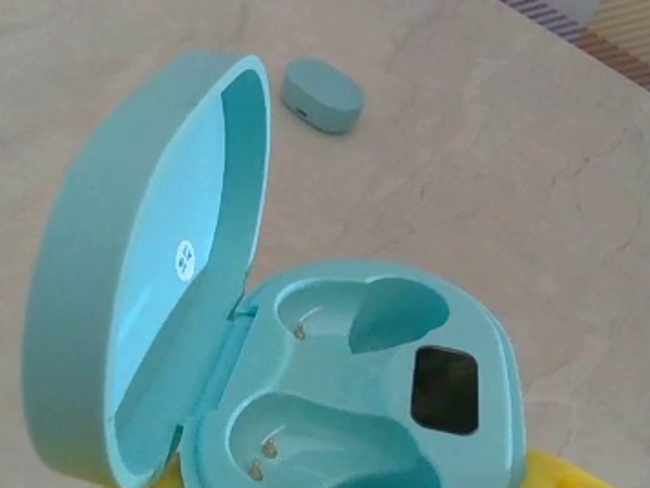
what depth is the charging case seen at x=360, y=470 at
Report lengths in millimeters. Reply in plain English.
Roughly 83 mm.
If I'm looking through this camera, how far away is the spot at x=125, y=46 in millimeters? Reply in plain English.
The depth is 492 mm.
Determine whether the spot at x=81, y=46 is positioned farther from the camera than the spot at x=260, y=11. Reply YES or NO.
NO
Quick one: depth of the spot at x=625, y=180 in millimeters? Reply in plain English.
Depth: 547 mm.
